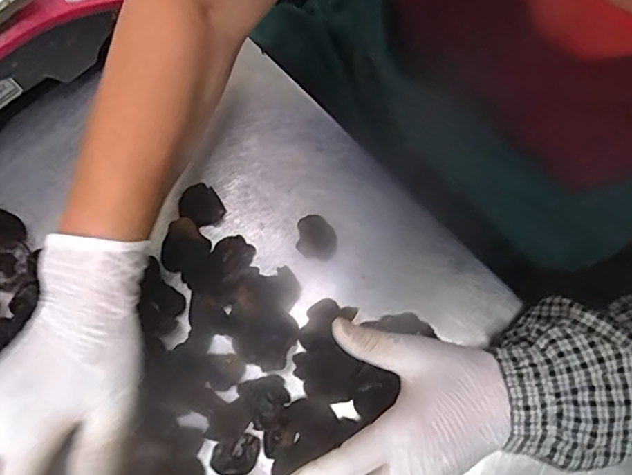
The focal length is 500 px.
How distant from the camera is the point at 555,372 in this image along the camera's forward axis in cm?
28.1

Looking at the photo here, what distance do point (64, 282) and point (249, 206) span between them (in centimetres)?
14.8

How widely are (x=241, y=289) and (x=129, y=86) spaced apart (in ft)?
0.463

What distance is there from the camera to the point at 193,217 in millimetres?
380

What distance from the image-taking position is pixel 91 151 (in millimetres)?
288

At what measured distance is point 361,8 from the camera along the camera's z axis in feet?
1.415

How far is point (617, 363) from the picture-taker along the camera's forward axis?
0.274 m

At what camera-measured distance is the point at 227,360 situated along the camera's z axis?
351 millimetres

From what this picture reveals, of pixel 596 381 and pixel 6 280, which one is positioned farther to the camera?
pixel 6 280

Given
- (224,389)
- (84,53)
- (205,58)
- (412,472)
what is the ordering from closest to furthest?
1. (412,472)
2. (205,58)
3. (224,389)
4. (84,53)

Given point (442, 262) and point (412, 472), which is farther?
point (442, 262)

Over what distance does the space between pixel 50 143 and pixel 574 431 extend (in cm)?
42.7

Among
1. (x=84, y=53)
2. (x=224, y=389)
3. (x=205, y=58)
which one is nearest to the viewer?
(x=205, y=58)

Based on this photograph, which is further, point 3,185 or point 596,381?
point 3,185

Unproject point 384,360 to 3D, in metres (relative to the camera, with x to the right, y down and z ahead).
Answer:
(0.040, 0.071, 0.294)

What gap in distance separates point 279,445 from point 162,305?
0.127 meters

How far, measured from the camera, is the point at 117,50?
0.296 m

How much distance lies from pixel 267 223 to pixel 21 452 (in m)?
0.206

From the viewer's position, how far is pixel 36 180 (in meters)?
0.406

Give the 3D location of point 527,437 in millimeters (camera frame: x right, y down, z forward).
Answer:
(119, 112, 284)

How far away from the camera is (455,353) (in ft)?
0.977

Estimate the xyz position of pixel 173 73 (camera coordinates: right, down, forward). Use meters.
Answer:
(-0.083, -0.096, 0.295)

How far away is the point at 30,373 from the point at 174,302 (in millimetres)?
110
